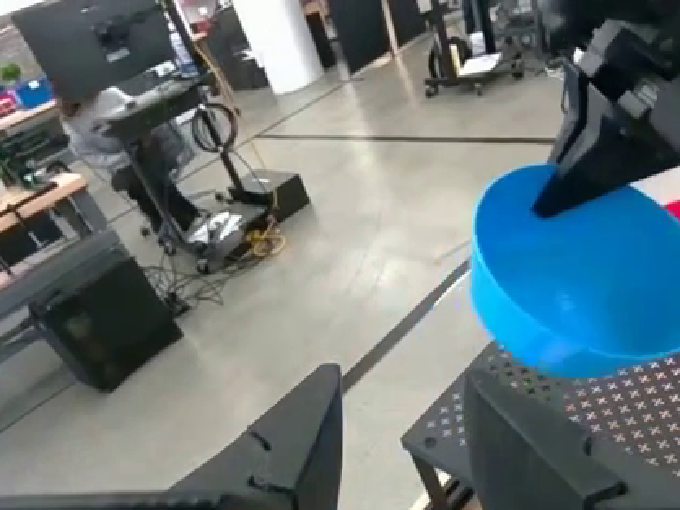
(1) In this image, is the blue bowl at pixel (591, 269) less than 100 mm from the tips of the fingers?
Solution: no
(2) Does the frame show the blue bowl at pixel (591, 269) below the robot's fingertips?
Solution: no
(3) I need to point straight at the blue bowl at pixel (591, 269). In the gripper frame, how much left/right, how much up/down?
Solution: right 120 mm; down 31 mm
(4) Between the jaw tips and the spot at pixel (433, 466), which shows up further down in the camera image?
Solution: the spot at pixel (433, 466)
